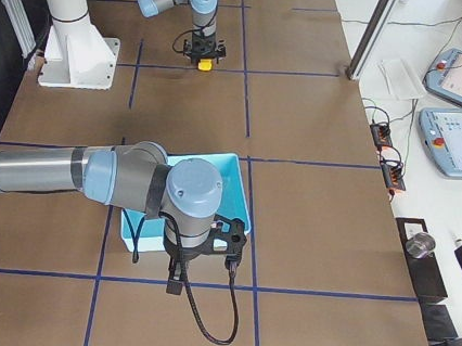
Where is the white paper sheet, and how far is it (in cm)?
(401, 84), 156.4 cm
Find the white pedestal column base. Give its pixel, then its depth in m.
(76, 53), 1.373 m
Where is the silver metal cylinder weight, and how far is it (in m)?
(421, 244), 1.091 m
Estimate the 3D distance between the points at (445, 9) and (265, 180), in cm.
142.7
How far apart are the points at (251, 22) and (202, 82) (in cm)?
42.2
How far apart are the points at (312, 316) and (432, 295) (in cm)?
34.4
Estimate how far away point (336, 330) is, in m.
0.952
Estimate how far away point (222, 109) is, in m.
1.353
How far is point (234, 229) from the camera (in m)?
0.661
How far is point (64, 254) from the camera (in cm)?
105.9
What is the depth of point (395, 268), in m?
1.037
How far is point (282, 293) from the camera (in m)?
1.004
